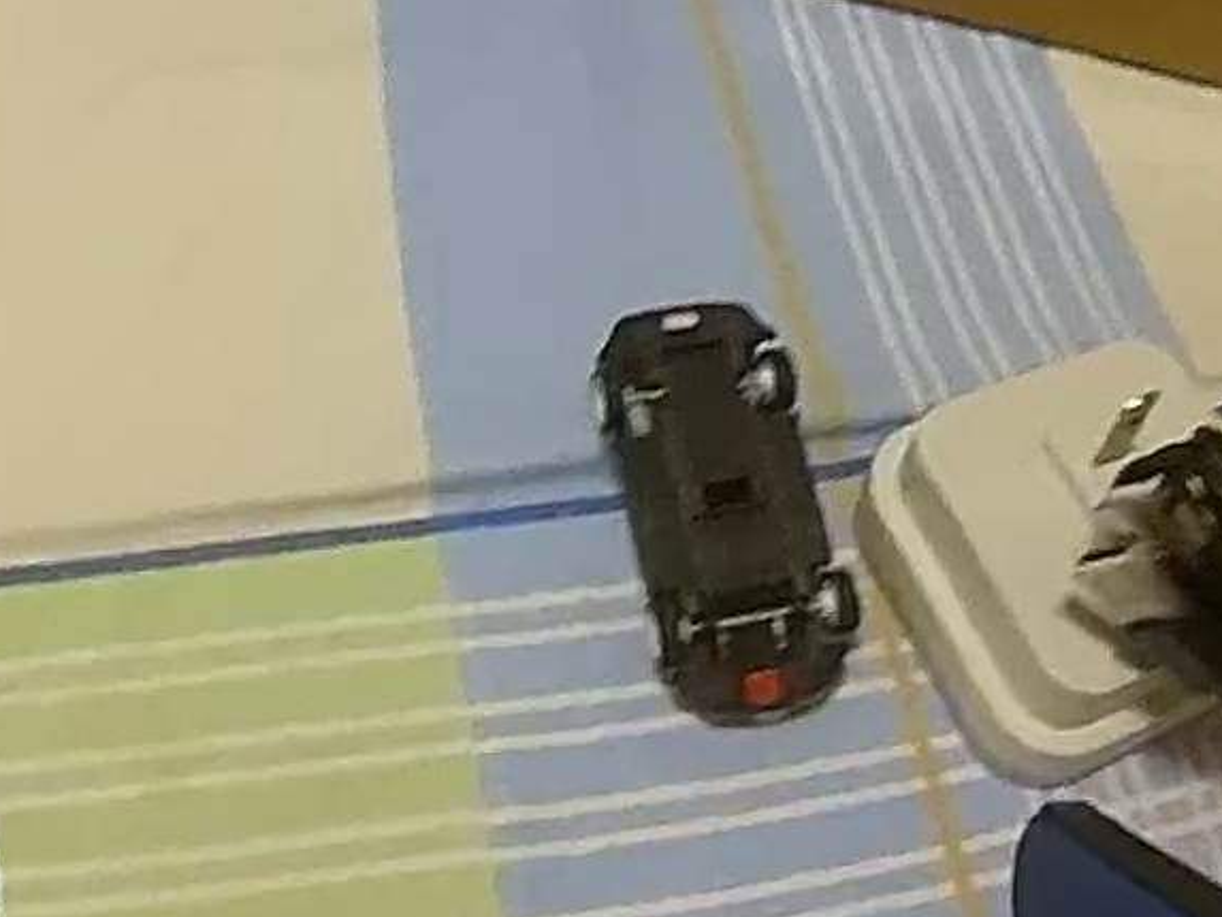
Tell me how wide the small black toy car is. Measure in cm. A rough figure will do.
3
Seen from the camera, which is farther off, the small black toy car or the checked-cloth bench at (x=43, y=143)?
checked-cloth bench
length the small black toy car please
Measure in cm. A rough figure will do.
7
